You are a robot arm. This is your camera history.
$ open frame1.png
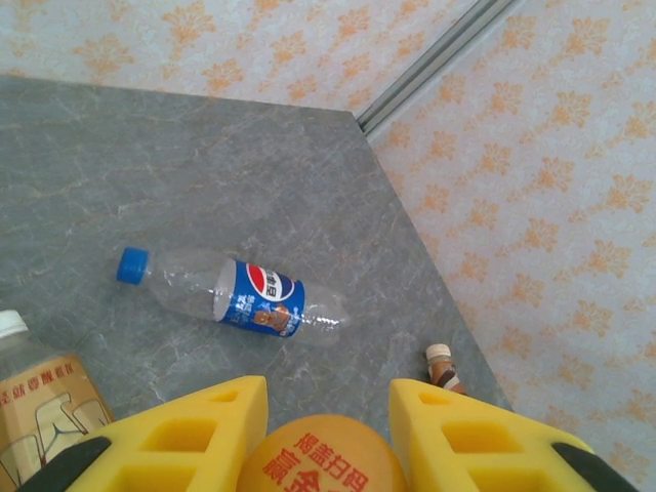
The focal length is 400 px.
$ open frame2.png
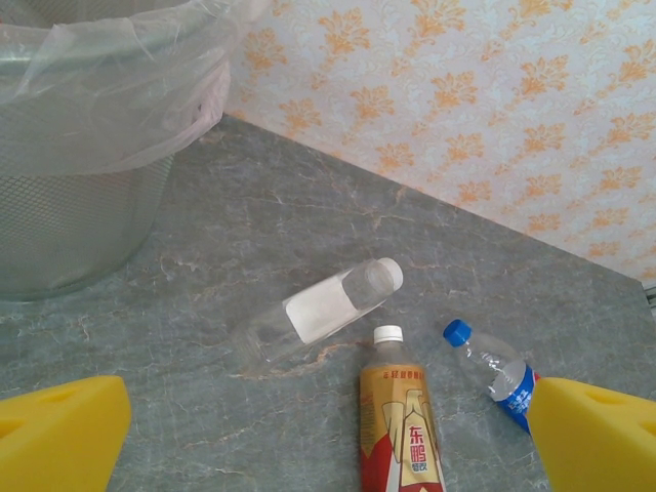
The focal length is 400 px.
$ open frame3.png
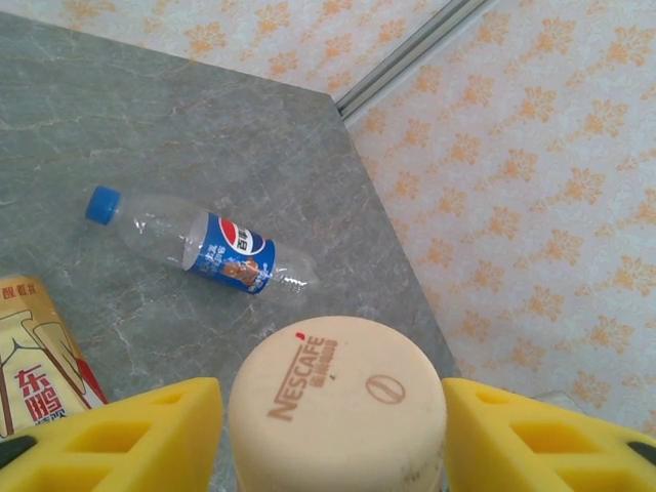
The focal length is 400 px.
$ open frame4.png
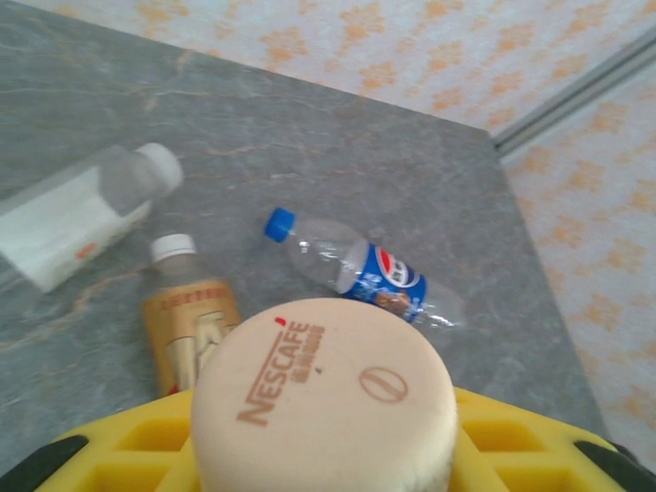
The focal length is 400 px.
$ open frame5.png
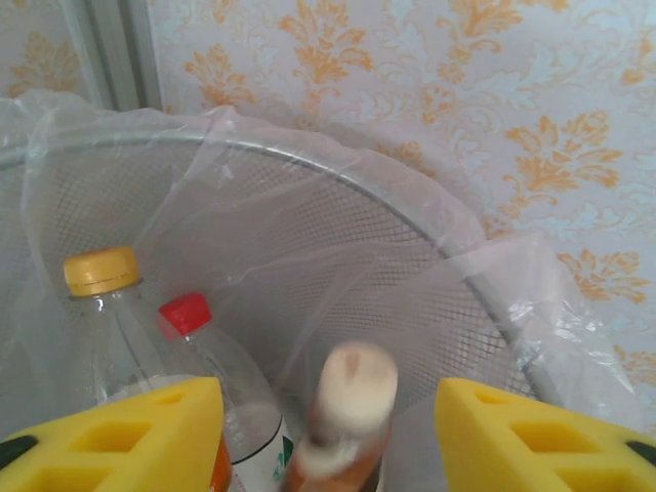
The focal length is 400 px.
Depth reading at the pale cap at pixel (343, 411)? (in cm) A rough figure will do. 13 cm
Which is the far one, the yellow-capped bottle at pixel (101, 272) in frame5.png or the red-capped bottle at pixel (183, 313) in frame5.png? The red-capped bottle
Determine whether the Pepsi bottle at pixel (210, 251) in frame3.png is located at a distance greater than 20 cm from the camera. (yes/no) Yes
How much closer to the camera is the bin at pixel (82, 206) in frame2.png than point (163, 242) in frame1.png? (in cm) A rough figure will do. 16 cm
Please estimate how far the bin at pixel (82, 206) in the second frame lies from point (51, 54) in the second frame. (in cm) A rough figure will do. 13 cm
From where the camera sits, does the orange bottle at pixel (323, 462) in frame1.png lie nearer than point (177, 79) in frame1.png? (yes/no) Yes
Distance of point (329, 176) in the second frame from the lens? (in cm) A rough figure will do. 54 cm
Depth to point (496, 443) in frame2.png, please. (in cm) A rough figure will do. 47 cm
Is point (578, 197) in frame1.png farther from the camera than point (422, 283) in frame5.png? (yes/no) Yes
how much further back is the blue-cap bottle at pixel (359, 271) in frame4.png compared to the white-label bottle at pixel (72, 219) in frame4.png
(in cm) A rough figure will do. 13 cm
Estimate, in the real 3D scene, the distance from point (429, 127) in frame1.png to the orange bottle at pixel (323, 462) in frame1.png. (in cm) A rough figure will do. 72 cm
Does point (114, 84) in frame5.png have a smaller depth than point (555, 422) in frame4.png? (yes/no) No
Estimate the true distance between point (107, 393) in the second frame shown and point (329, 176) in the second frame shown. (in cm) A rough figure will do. 48 cm
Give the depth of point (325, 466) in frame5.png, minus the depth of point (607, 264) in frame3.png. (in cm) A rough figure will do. -44 cm
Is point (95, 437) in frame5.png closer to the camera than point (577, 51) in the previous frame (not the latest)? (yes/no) Yes
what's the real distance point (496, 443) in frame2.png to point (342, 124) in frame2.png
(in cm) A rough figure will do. 43 cm
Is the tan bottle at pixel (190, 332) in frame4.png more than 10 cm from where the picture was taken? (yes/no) Yes
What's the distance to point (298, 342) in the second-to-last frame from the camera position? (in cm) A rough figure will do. 7 cm
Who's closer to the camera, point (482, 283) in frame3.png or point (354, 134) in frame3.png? Point (482, 283) in frame3.png
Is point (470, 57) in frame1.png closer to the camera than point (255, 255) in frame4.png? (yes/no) No
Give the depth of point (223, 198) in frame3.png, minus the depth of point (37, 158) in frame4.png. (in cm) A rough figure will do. 16 cm
